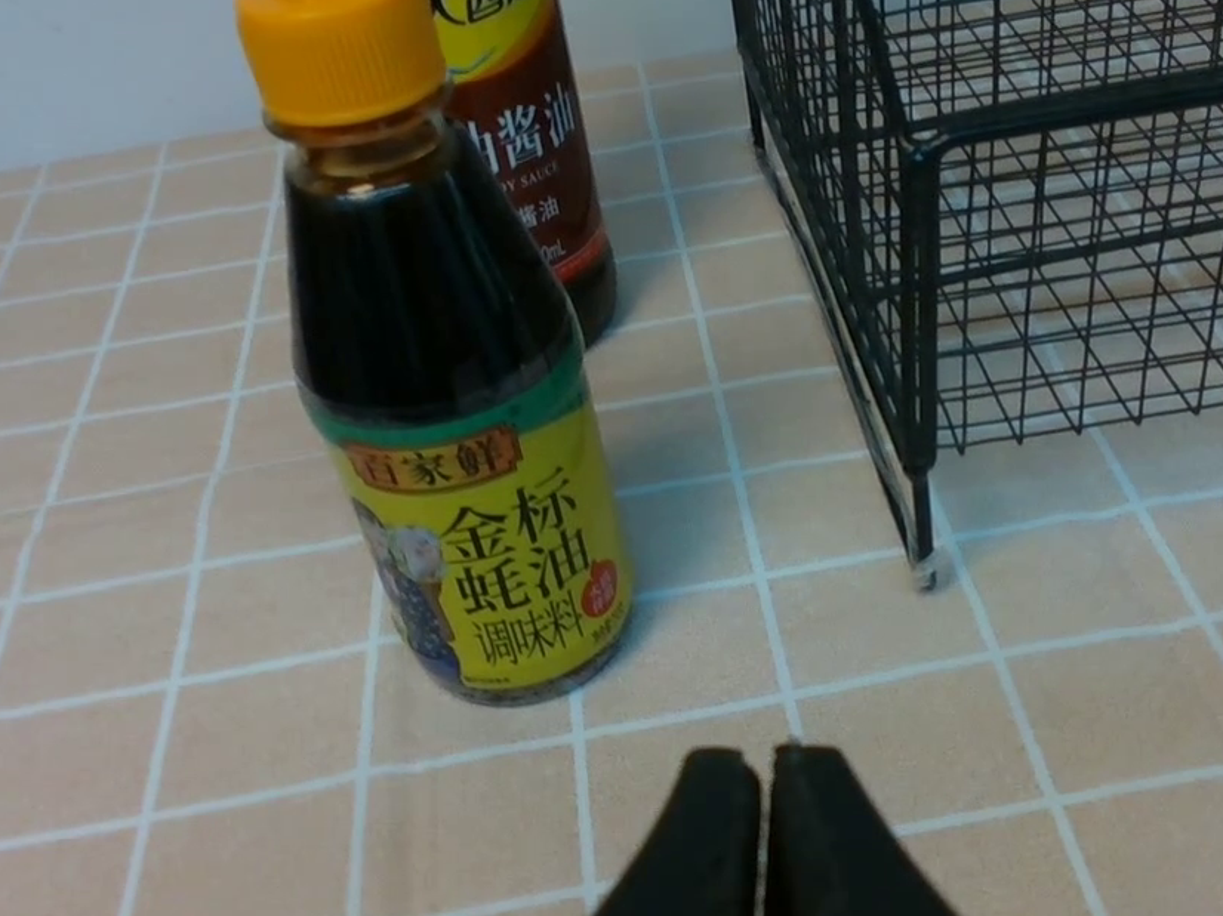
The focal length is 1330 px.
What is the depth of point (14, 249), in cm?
48.5
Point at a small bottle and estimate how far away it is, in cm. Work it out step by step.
Position in the image: (437, 323)
Opposite edges: (295, 354), (567, 296)
Span in the image = sqrt((567 - 295)^2 + (354 - 296)^2) = 278 px
Physical span ≈ 5.1 cm
Distance = focal length * physical span / span in the image = 1330 * 5.1 / 278 = 24.4 cm
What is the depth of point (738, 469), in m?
0.359
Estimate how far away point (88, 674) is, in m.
0.324
